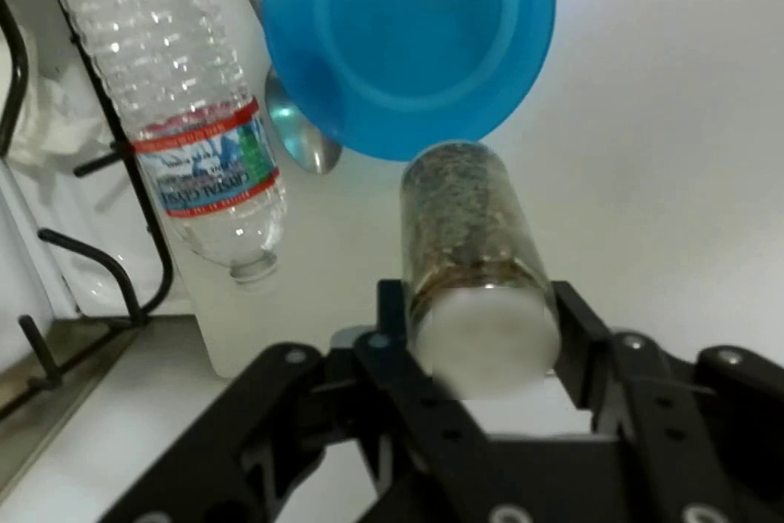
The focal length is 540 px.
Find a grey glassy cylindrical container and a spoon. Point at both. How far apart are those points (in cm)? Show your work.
Grey glassy cylindrical container: at (481, 301), depth ≈ 13.1 cm
Spoon: at (313, 150), depth ≈ 27.6 cm
Difference in the image plane ≈ 8.6 cm
Depth difference = 27.6 - 13.1 = 14.5 cm
Total distance = √(difference in the image plane² + depth difference²) = √(8.6² + 14.5²) = 16.9 cm
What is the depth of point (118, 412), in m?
0.402
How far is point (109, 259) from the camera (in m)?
0.318
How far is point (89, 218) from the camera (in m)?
0.383
